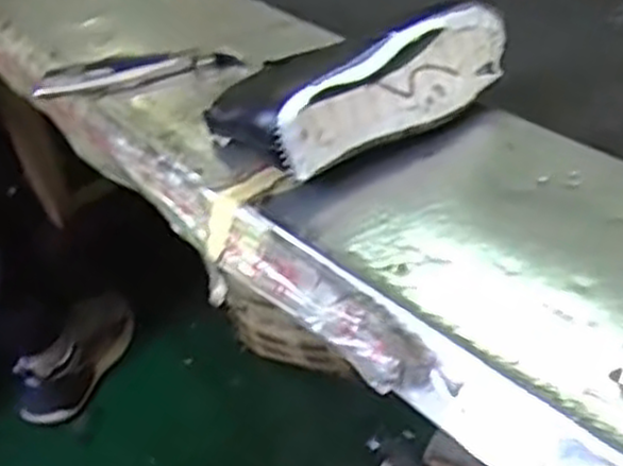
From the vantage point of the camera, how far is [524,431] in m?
0.46

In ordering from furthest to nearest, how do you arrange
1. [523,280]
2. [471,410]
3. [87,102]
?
[87,102], [523,280], [471,410]

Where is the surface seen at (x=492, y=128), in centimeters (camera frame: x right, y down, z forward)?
(14.7, -8.5, 66.8)

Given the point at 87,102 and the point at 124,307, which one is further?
the point at 124,307

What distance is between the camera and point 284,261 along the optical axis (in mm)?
593

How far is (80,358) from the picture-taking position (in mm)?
1378

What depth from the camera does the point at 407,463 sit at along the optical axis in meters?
1.22

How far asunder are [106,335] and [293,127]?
0.94m

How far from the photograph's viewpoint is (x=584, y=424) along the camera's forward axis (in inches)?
17.55

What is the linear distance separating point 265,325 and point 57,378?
34.7cm

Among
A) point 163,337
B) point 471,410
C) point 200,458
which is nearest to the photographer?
point 471,410

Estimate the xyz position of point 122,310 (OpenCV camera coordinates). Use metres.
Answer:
(-0.337, 0.139, 1.474)

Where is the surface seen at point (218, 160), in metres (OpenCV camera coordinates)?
(-0.079, -0.062, 0.704)

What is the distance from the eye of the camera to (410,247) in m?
0.58

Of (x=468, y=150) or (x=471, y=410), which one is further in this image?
(x=468, y=150)

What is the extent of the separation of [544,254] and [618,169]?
106 millimetres

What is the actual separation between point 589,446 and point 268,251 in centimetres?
26.7

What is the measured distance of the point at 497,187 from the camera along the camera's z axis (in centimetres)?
61.7

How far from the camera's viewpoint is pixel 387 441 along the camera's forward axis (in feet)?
4.12

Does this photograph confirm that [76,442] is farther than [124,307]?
No

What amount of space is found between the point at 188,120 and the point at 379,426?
0.71m

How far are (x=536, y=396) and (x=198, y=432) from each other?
0.93m

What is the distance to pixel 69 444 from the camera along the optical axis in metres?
1.31
